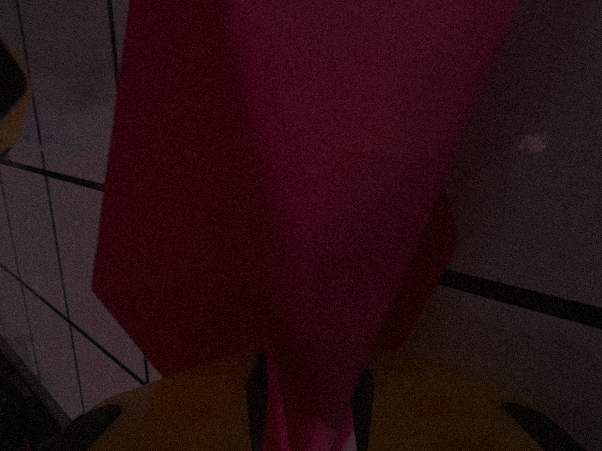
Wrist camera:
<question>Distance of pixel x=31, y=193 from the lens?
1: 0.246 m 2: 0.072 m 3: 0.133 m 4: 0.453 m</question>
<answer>1</answer>
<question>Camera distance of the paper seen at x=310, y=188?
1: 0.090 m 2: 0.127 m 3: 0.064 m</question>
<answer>3</answer>
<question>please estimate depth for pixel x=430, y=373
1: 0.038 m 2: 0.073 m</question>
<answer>2</answer>
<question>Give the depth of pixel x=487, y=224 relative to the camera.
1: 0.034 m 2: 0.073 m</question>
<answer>2</answer>
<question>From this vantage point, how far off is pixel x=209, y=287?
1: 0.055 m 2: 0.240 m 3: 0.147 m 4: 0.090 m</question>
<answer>4</answer>
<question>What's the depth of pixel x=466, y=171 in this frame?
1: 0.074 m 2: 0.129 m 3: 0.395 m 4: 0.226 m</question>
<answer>1</answer>
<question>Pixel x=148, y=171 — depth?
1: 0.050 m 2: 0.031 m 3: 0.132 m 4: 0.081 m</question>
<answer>4</answer>
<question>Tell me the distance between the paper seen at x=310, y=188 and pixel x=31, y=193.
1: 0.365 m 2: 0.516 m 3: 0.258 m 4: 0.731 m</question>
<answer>3</answer>
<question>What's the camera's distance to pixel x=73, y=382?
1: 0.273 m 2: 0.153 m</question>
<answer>1</answer>
